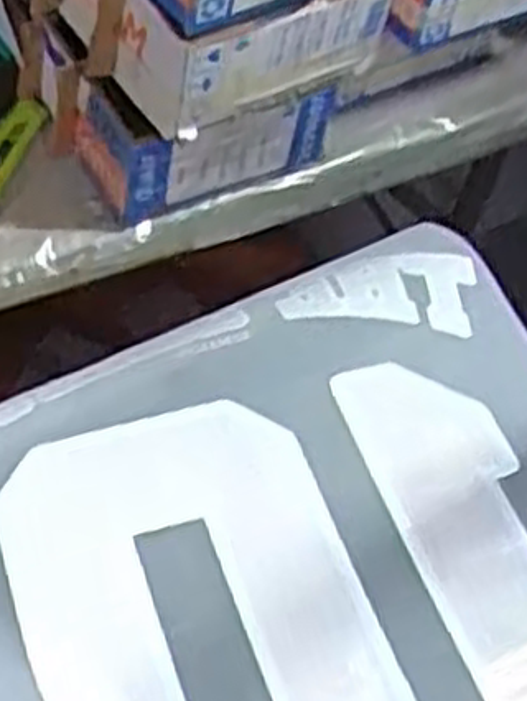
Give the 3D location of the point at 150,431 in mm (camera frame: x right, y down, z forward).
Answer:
(-48, 34, 478)

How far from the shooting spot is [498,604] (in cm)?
47.1

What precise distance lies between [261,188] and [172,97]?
5.65 inches

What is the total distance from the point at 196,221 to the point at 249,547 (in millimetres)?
345

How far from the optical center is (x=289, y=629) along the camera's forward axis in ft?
1.462

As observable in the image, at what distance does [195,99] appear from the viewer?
2.127 ft

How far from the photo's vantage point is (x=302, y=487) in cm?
48.0

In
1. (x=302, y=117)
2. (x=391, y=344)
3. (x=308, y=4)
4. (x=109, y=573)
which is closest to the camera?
(x=109, y=573)

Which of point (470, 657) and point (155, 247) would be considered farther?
point (155, 247)

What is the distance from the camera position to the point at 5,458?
466 mm

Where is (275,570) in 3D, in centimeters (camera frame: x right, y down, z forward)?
(0.4, 8.6, 45.7)

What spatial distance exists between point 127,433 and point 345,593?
0.108 meters

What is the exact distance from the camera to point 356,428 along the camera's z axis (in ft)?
1.630

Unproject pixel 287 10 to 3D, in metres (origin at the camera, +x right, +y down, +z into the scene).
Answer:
(0.014, -0.196, 0.636)

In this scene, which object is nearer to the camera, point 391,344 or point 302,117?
point 391,344

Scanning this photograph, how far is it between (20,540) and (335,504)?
131mm

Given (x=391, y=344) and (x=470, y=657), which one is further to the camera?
(x=391, y=344)

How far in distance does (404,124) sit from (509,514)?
404 mm

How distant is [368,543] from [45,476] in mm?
134

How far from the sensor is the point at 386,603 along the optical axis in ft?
1.525

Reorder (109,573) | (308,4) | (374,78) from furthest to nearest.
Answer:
(374,78) > (308,4) > (109,573)

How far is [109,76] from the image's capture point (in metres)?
0.688

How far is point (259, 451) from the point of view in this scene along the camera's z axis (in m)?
0.483
